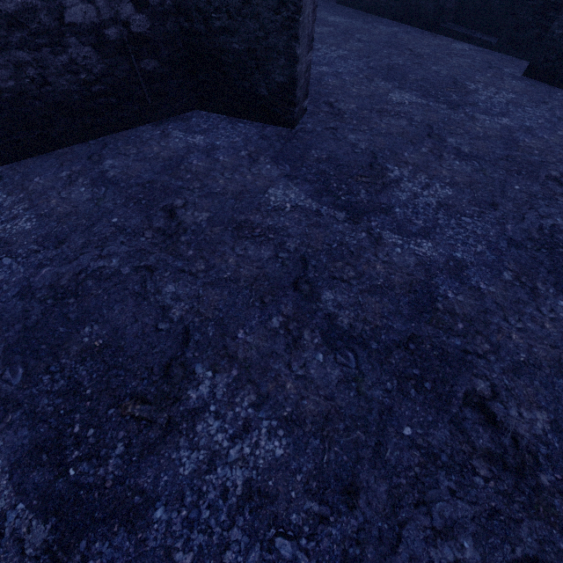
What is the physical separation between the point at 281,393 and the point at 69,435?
1431mm

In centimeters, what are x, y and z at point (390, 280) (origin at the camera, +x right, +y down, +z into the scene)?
(101, -1, 262)

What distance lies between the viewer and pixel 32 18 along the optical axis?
115 inches

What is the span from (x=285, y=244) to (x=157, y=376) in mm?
1633

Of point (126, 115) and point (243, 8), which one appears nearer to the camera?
point (243, 8)

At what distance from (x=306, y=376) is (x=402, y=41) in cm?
806

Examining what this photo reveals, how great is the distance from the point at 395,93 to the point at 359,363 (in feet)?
16.3

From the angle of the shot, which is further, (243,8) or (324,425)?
(243,8)

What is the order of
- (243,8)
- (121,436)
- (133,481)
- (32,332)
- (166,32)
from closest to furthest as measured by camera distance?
(133,481) → (121,436) → (32,332) → (243,8) → (166,32)

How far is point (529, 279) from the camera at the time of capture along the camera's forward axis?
2641 millimetres

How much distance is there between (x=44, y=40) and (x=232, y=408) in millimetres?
4325

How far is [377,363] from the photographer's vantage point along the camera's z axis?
7.10 ft

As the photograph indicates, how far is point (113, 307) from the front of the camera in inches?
95.3

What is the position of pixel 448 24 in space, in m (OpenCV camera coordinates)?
(4.01, -6.19, 6.78)

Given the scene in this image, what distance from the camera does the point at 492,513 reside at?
5.44 ft

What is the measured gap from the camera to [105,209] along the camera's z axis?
3.13 meters

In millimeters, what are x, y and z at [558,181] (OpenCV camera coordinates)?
(3449, -1245, 3510)

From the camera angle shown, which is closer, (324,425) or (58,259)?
(324,425)

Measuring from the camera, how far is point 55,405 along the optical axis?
197cm

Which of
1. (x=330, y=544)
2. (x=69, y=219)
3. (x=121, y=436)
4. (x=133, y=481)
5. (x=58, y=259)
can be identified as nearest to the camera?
(x=330, y=544)

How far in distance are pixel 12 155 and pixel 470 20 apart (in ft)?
30.9

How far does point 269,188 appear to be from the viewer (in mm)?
3369

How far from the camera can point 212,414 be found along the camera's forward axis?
1947 millimetres
